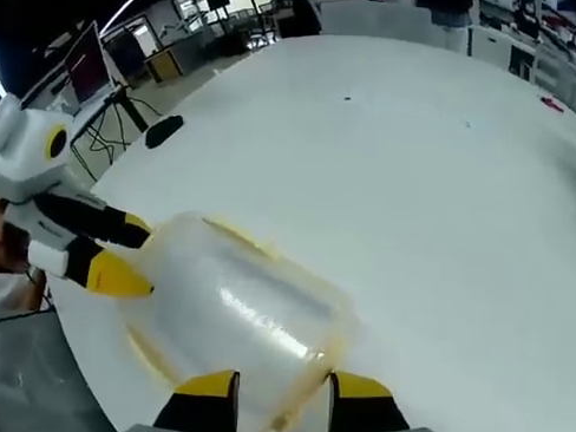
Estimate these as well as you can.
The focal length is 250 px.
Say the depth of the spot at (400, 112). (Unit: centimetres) I'd estimate 34.9 centimetres.
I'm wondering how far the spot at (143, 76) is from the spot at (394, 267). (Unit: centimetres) approx 558.8 centimetres
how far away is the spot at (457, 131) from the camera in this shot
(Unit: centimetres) I'd say 30.0 centimetres.
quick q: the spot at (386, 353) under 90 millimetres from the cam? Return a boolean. False
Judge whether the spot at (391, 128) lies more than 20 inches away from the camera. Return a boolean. False
